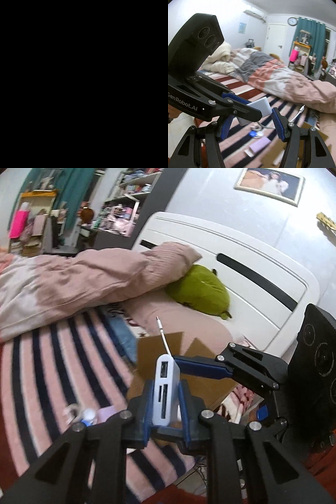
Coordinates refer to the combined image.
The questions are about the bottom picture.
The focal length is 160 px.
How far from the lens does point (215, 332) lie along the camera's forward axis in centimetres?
61.0

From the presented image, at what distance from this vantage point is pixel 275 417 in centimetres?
10.1

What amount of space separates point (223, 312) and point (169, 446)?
0.64 metres

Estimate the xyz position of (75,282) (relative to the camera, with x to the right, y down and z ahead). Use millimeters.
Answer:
(-310, -183, 446)

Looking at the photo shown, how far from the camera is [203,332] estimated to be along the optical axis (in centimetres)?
58.3

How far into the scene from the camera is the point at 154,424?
0.09m

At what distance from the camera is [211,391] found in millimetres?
335

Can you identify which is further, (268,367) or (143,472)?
(143,472)

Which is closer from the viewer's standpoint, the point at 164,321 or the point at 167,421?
the point at 167,421

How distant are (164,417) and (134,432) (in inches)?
1.19

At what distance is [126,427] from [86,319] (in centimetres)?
56.5

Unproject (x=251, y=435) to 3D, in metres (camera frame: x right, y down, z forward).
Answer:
(0.042, 0.048, 0.059)

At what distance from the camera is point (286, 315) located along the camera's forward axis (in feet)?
1.98

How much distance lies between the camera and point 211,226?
828 millimetres

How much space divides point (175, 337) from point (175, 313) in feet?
1.06

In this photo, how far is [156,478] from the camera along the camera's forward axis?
0.22 m

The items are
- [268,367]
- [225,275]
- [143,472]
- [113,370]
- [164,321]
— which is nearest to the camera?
[268,367]
